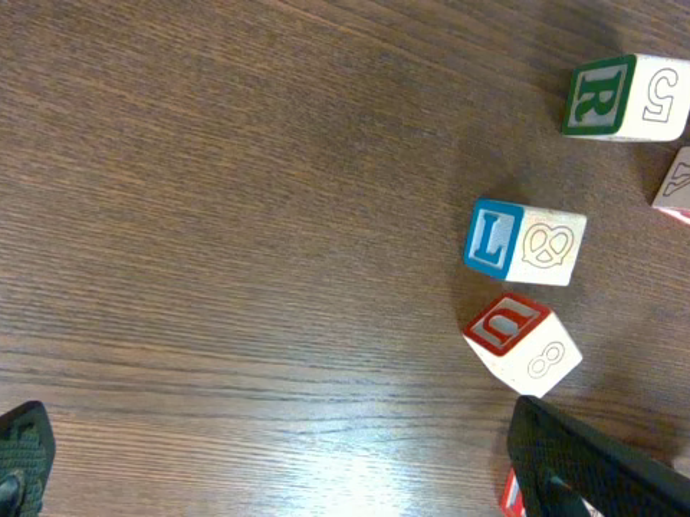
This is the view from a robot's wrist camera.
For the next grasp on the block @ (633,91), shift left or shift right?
Right.
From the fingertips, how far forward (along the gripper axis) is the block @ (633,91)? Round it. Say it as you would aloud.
Twelve centimetres.
